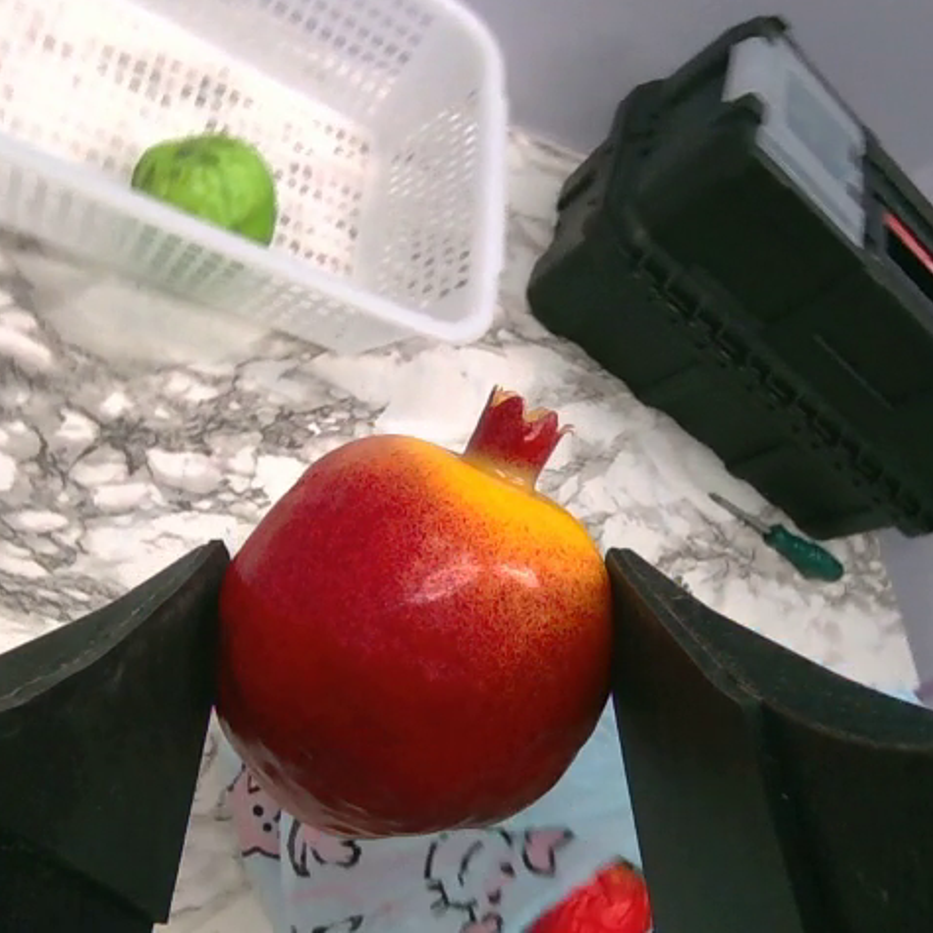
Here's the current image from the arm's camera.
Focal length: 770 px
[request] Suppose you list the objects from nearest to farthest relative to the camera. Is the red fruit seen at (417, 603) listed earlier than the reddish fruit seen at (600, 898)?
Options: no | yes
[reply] yes
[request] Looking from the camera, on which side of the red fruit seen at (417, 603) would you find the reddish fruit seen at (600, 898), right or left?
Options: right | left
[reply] right
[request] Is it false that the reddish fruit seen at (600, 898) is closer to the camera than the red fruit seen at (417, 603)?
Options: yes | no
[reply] yes
